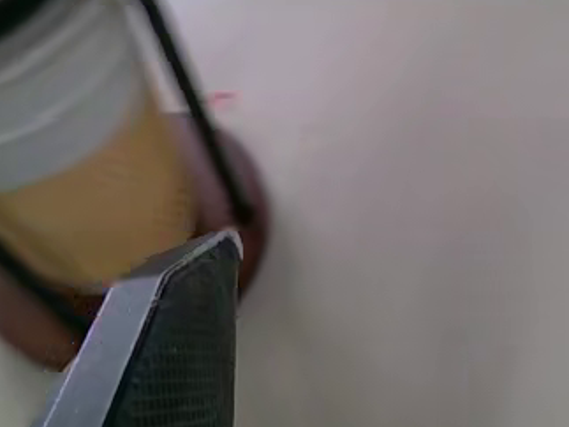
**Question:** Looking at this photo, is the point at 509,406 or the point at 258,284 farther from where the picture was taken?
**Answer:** The point at 258,284.

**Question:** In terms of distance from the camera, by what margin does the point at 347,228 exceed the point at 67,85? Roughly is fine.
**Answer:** 8 cm.

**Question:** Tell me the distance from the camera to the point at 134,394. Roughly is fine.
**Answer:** 7 cm.

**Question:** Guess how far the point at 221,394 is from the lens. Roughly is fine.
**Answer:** 9 cm.

